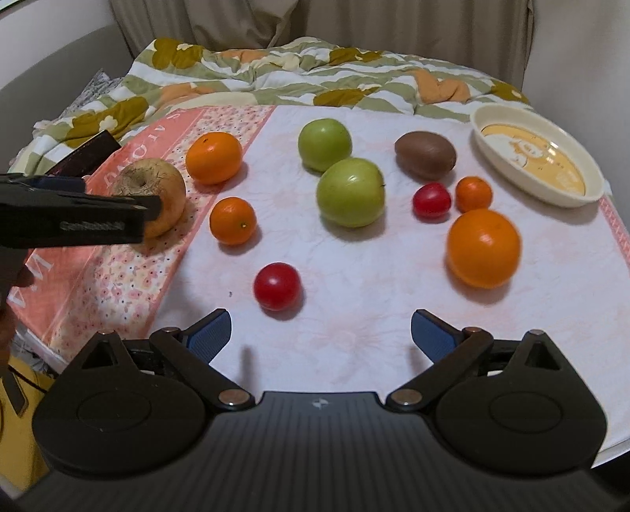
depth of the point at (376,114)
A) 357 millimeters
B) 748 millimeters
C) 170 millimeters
A)
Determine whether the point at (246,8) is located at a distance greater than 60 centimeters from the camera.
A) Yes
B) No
A)
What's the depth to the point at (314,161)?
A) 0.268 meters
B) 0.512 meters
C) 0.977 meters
A)
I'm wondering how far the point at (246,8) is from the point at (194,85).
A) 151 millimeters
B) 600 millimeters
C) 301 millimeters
B)
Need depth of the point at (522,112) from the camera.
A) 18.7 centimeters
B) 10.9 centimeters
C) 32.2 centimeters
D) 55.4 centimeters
C)
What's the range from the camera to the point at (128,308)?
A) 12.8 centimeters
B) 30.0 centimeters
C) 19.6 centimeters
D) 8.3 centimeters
C)
